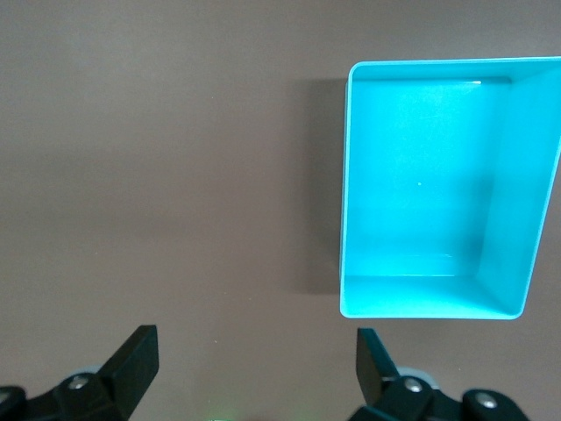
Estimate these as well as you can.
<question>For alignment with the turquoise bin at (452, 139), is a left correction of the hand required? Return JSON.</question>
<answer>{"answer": false}</answer>
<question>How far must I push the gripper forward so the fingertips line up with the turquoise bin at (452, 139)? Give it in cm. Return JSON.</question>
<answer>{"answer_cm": 32.4}</answer>
